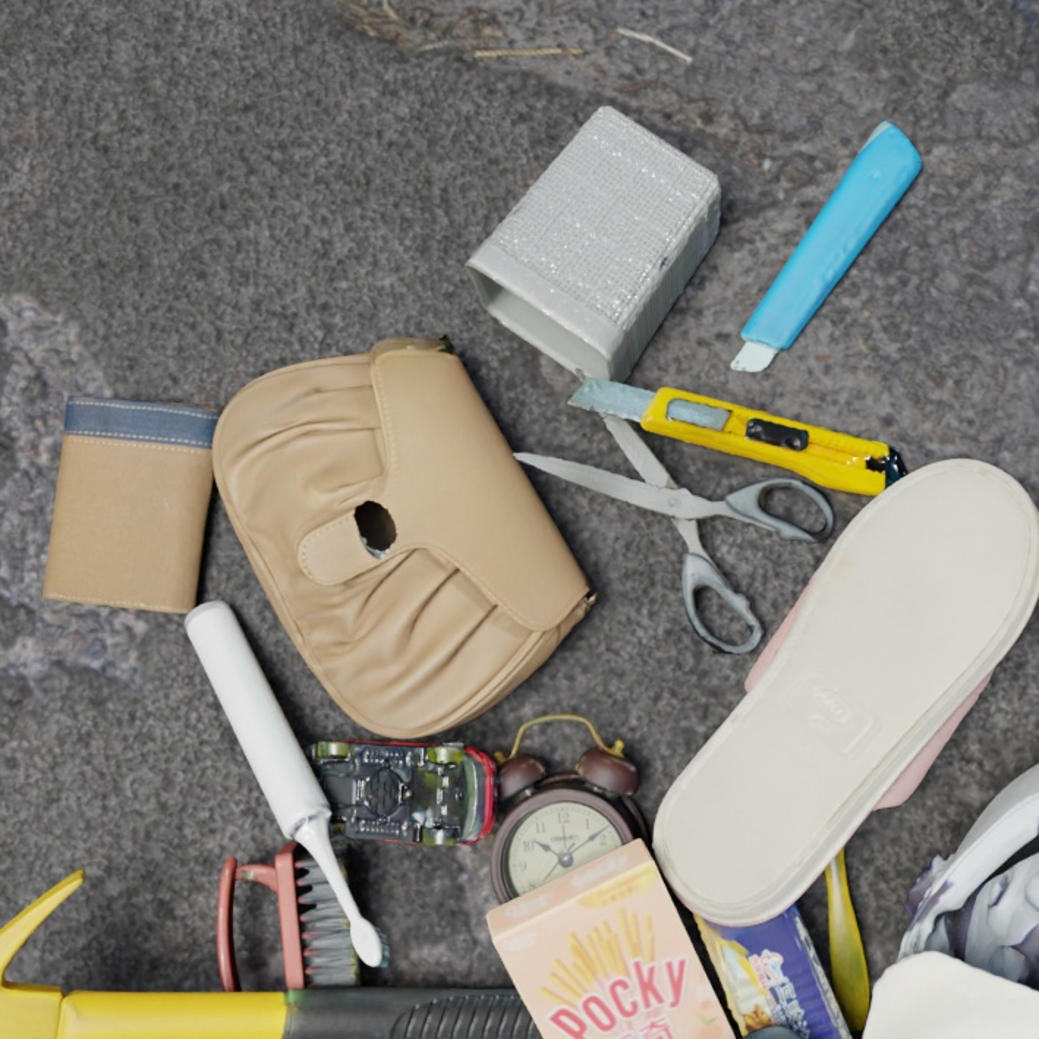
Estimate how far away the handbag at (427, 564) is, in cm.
69.2
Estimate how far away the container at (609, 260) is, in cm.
71.4
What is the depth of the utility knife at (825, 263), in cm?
74.3
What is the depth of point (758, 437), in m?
0.698
